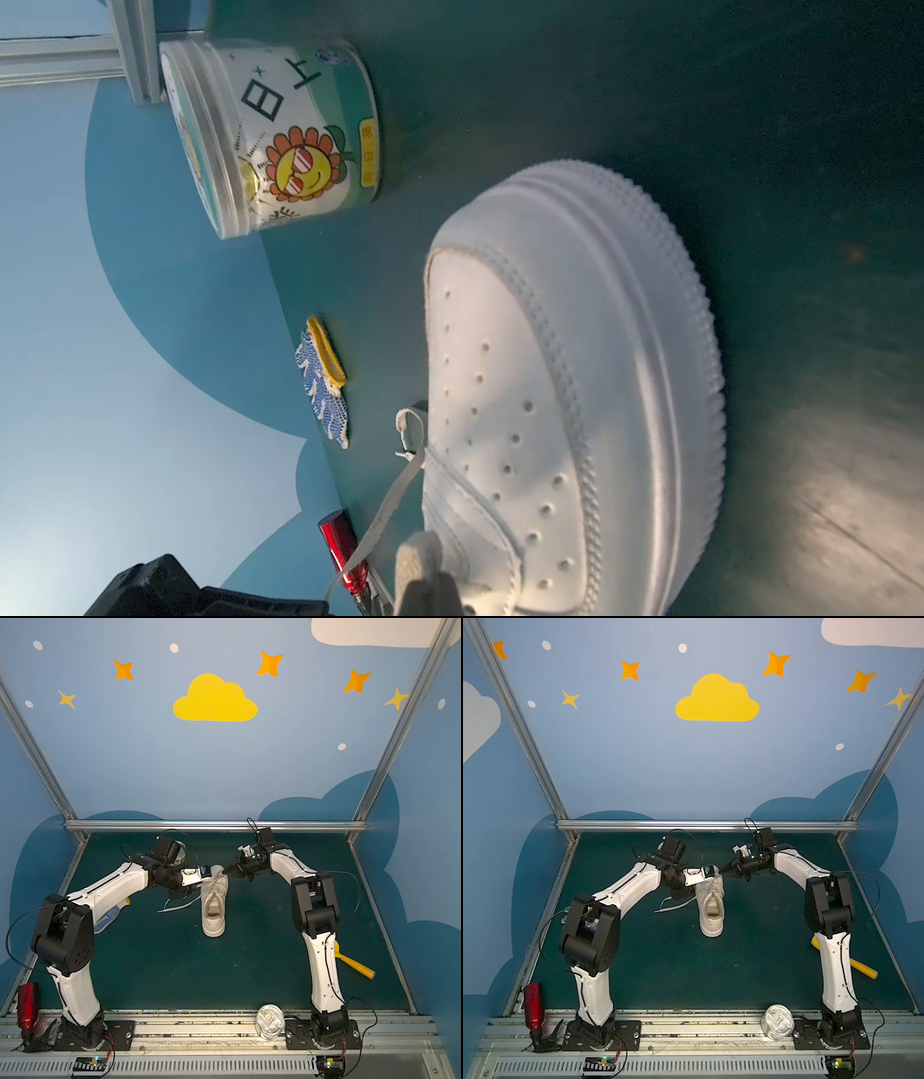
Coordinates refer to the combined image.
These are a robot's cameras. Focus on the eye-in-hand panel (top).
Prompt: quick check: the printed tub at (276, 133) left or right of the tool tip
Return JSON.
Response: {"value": "left"}

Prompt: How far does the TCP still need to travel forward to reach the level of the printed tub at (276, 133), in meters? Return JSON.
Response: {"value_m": 0.153}

